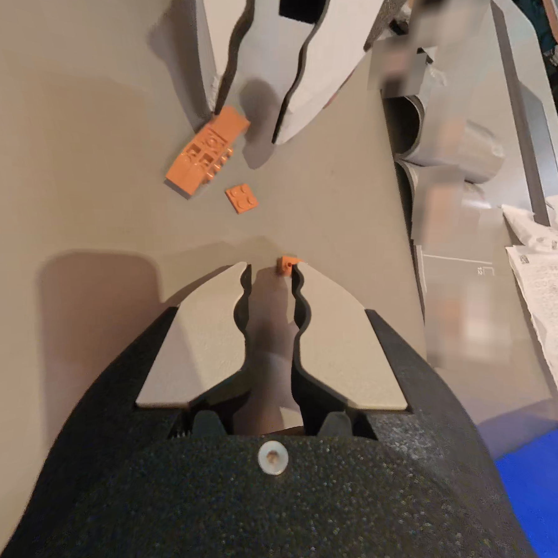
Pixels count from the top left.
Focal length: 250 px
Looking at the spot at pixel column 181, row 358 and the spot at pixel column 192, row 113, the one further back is the spot at pixel column 192, row 113.
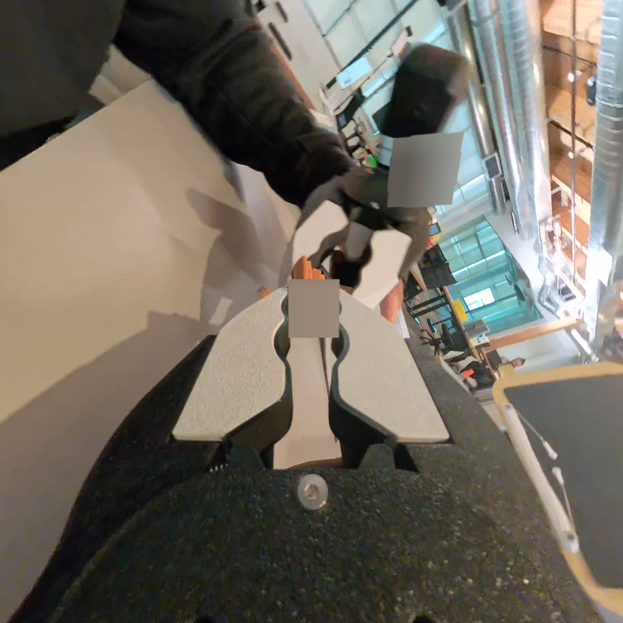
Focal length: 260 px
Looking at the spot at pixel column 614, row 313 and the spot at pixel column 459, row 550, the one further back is the spot at pixel column 614, row 313.
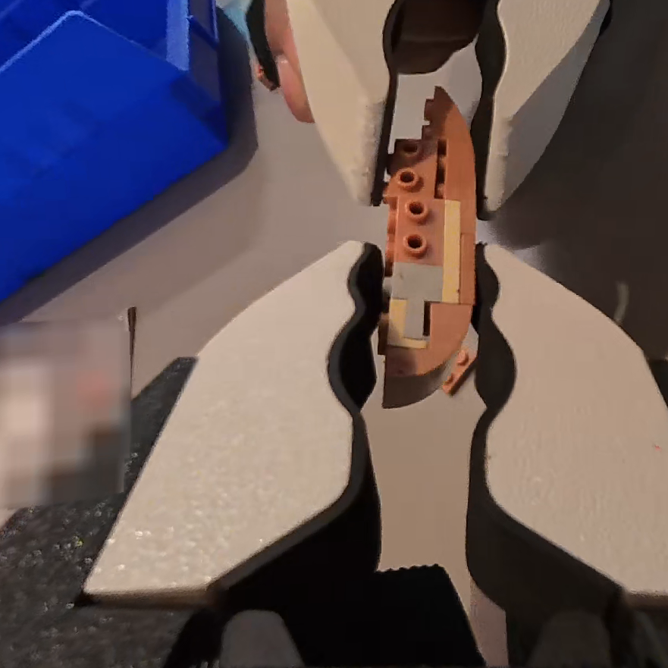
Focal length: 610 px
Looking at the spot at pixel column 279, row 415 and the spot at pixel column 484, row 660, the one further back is the spot at pixel column 484, row 660.
